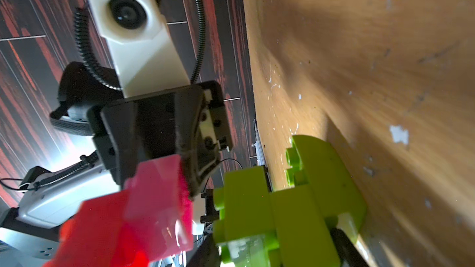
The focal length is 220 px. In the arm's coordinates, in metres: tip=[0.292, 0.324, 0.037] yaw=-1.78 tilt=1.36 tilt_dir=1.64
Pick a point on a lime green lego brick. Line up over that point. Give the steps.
Lime green lego brick: at (349, 202)
Spot straight below the gripper: (270, 243)
Error right in the image ~ 0.000 m
Error up in the image ~ 0.021 m
Image right, in the arm's axes = (cos(yaw), sin(yaw)) = (cos(-1.78), sin(-1.78)) = (-0.208, -0.978)
Image up, in the arm's axes = (-sin(yaw), cos(yaw)) = (0.978, -0.208)
Move = error right * image right + error up * image up = 0.000 * (-0.208, -0.978) + 0.021 * (0.978, -0.208) = (0.021, -0.004) m
Goal = tip + move = (0.292, 0.324) + (0.021, -0.004) = (0.313, 0.320) m
Distance to move = sqrt(0.021**2 + (-0.004)**2) = 0.021 m
Lined up to begin with (within 0.02 m)? 0.021 >= 0.02, so no
